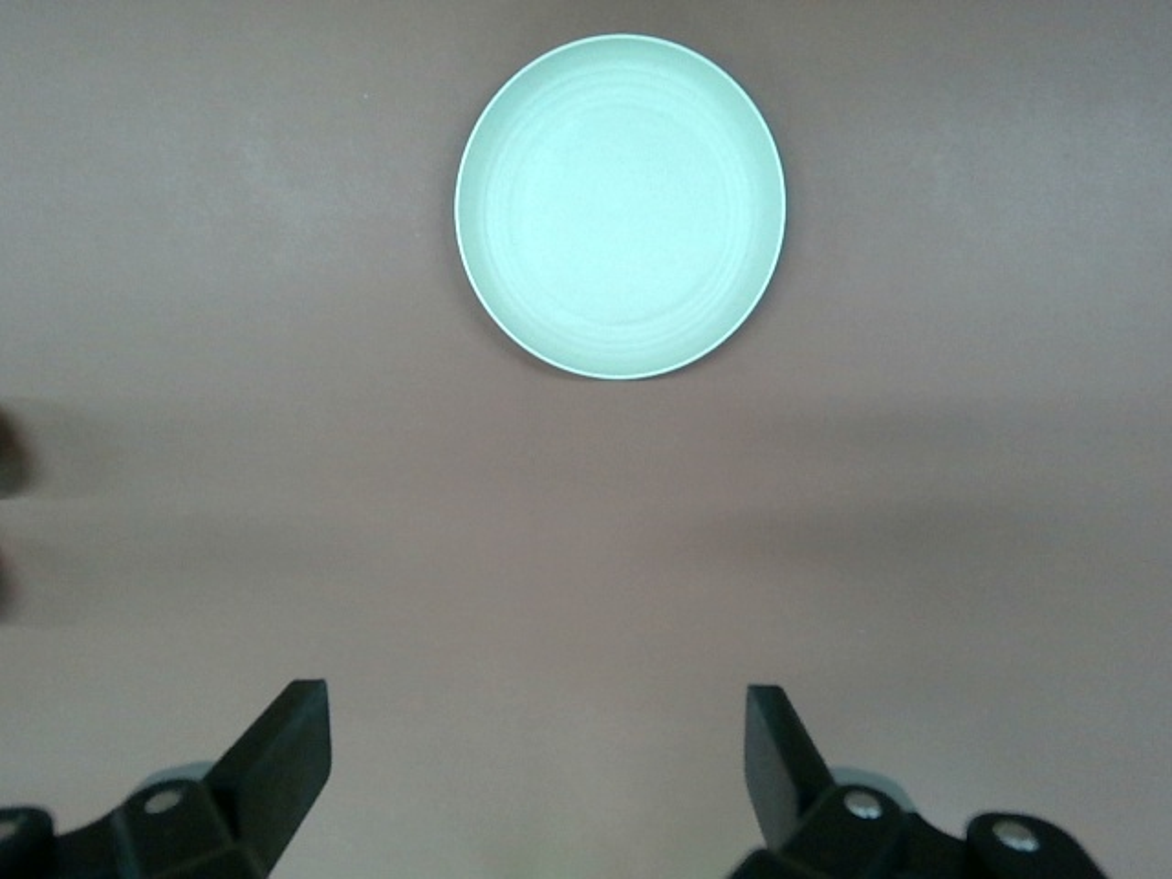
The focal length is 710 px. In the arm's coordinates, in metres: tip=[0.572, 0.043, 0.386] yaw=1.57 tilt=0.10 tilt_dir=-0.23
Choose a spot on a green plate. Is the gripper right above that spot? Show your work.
Green plate: at (619, 207)
Where the gripper would land: (582, 415)
Error right in the image ≈ 0.029 m
Error up in the image ≈ 0.151 m
Image right, in the arm's axes = (cos(yaw), sin(yaw)) = (cos(1.57), sin(1.57)) = (0.001, 1.000)
Image up, in the arm's axes = (-sin(yaw), cos(yaw)) = (-1.000, 0.001)
Move = error right * image right + error up * image up = 0.029 * (0.001, 1.000) + 0.151 * (-1.000, 0.001) = (-0.151, 0.029) m
Target = tip + move = (0.572, 0.043) + (-0.151, 0.029) = (0.421, 0.072) m
Distance to move = sqrt((-0.151)^2 + 0.029^2) = 0.154 m
Lined up (within 0.02 m)? 0.154 >= 0.02, so no
